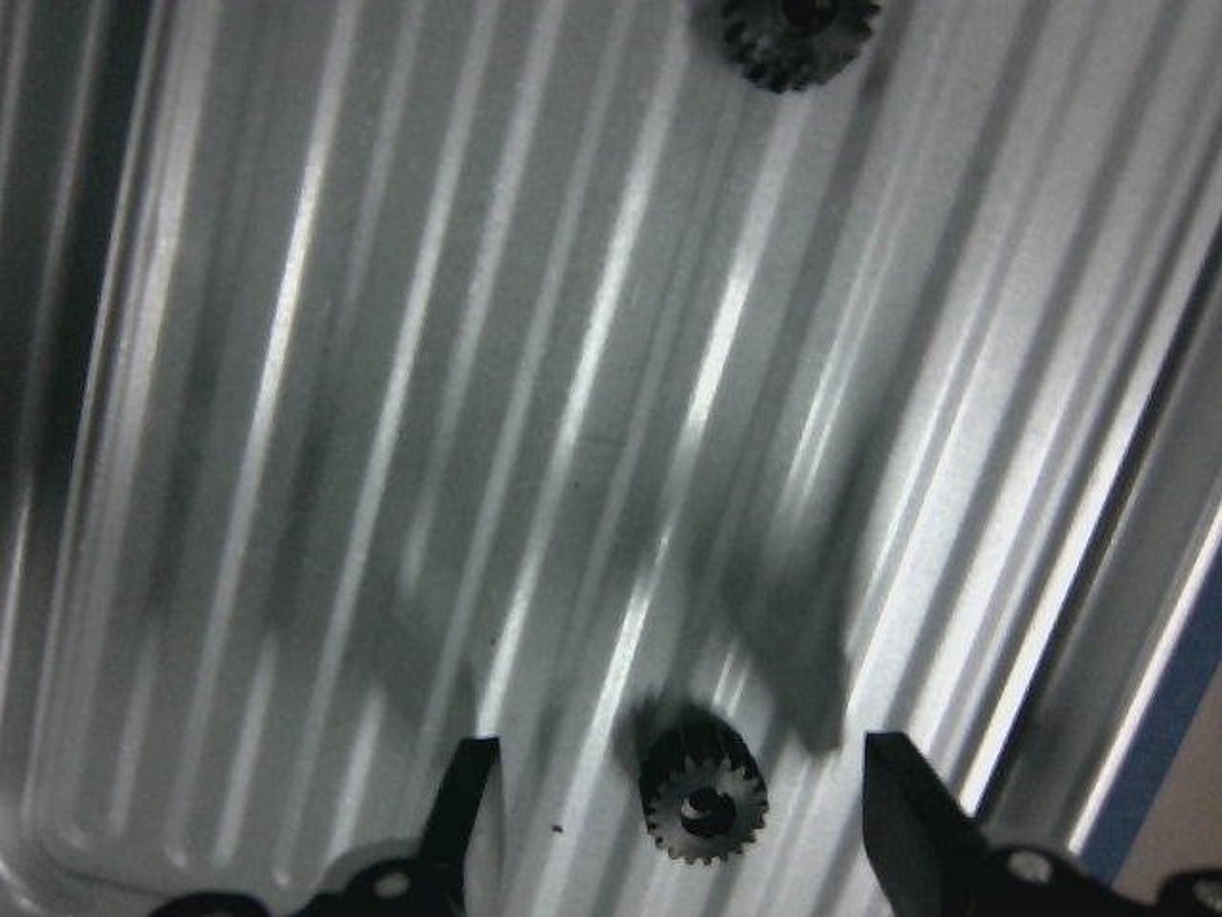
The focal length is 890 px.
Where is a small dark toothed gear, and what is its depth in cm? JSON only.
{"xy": [701, 784], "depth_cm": 15.2}
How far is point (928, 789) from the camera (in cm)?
13.0
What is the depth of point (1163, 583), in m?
0.15
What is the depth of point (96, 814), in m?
0.16
